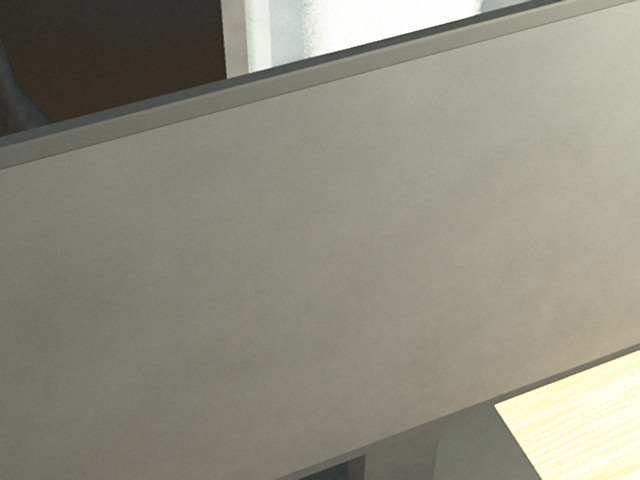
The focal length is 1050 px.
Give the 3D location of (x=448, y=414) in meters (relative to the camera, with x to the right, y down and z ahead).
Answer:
(0.082, 0.111, 0.665)

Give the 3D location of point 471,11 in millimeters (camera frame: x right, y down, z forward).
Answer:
(135, -204, 934)

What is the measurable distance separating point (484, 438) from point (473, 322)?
217 mm

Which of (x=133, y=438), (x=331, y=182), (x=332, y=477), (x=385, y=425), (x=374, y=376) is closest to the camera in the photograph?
(x=331, y=182)

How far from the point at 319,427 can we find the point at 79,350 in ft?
0.594

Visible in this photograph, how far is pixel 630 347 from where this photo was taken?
70.4 cm

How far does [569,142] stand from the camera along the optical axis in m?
0.523

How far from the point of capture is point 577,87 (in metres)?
0.496

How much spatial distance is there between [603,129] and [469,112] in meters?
0.089

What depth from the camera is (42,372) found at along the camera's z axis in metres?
0.481

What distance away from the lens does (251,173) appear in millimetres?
448

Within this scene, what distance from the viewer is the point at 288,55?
97.5 cm

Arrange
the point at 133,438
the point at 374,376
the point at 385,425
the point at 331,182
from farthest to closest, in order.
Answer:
the point at 385,425
the point at 374,376
the point at 133,438
the point at 331,182

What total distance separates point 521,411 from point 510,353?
0.628 ft

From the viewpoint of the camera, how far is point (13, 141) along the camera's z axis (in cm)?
39.1

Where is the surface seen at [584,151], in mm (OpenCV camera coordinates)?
(135, -45, 533)

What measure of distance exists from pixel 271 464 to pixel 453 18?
485mm

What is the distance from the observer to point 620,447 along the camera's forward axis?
2.612 feet

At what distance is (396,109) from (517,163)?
0.296 feet

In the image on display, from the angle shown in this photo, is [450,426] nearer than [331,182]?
No

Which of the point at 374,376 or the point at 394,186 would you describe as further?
the point at 374,376

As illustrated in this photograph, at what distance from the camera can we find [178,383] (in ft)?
1.732
